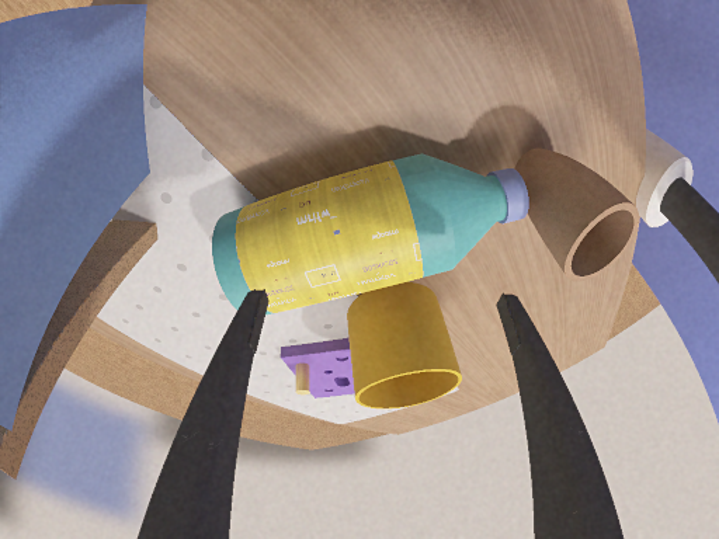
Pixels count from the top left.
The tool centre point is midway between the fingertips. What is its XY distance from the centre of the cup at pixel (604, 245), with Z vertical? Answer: 124 millimeters.
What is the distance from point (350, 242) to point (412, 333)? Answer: 108 millimeters.
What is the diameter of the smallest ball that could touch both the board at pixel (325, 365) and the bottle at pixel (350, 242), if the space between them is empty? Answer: 123 millimeters.
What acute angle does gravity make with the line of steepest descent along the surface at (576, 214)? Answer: 1°.
